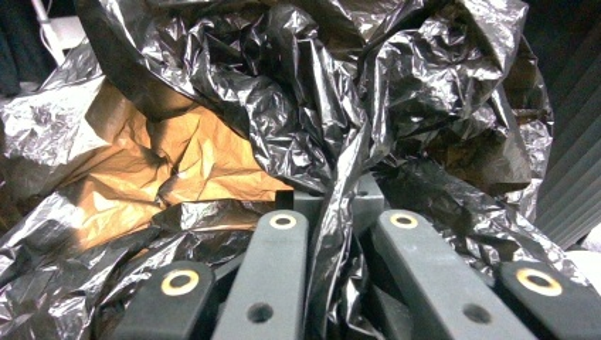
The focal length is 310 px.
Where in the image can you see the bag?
[284, 91]

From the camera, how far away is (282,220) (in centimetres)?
8.2

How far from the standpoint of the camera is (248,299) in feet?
0.18

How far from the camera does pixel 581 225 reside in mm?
248

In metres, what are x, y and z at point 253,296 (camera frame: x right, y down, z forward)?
(-0.009, 0.023, 0.056)

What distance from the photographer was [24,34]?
161.7cm

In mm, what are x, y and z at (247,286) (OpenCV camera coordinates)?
(-10, 22, 58)

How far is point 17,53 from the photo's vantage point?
1.66 metres

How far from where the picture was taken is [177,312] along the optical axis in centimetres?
5.2

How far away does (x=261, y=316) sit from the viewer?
2.13 inches

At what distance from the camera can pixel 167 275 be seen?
0.200 feet
